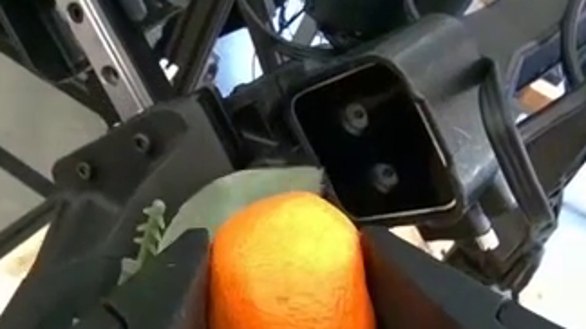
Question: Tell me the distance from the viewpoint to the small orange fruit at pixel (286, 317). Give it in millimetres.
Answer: approximately 88 mm

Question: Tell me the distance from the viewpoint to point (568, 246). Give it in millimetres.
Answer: approximately 2772 mm

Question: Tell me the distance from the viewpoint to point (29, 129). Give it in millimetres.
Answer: approximately 1867 mm

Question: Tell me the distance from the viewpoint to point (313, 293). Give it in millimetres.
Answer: approximately 89 mm

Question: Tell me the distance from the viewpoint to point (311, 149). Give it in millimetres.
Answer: approximately 171 mm

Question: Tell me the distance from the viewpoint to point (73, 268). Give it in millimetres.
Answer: approximately 139 mm

